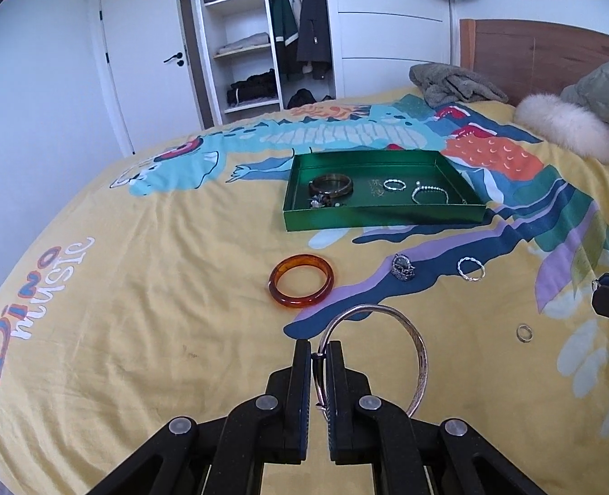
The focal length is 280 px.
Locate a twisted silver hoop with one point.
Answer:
(471, 269)

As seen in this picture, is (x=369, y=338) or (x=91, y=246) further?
(x=91, y=246)

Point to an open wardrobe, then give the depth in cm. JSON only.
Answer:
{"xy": [266, 38], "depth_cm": 133.7}

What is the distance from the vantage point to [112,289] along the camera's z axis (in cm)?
35.1

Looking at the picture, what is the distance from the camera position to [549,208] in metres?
0.342

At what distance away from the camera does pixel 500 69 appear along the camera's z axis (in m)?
0.831

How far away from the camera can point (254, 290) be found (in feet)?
1.059

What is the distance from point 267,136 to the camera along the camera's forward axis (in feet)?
2.569

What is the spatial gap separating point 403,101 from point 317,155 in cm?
72.1

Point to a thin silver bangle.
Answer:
[420, 349]

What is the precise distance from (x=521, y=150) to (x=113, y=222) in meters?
0.914

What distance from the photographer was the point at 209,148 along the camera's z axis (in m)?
0.796

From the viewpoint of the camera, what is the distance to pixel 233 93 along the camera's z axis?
156.6 centimetres

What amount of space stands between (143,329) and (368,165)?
1.591ft

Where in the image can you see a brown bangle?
(330, 184)

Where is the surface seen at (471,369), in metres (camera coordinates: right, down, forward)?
(0.154, 0.109, 0.205)

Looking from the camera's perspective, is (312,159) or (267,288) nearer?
(267,288)

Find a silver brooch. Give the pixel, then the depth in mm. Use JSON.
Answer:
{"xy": [403, 266], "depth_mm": 307}

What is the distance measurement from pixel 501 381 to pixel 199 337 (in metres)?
0.310

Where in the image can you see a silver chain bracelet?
(424, 187)

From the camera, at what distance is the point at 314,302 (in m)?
0.297

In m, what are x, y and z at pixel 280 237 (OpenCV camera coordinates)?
(-0.033, -0.014, 0.386)
